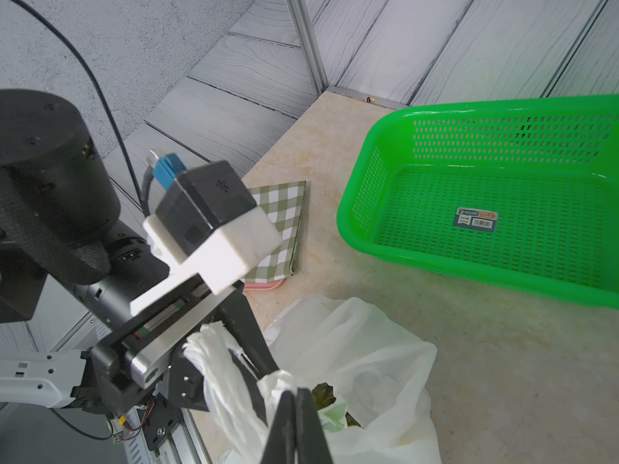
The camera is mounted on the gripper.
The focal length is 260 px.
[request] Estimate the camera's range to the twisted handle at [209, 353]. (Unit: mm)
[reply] Relative to the camera, the twisted handle at [209, 353] sits at a depth of 129 mm.
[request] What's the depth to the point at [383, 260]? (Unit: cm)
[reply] In camera coordinates, the point at [383, 260] has a depth of 43.9 cm.
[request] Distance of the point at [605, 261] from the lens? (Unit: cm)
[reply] The distance from the camera to the point at [605, 261] is 34.1 cm.
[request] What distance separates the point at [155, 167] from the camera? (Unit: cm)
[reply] The point at [155, 167] sits 11.7 cm from the camera.
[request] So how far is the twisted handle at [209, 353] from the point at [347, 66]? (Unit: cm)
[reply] The distance of the twisted handle at [209, 353] from the point at [347, 66] is about 70.0 cm.
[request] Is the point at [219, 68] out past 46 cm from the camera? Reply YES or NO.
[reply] YES
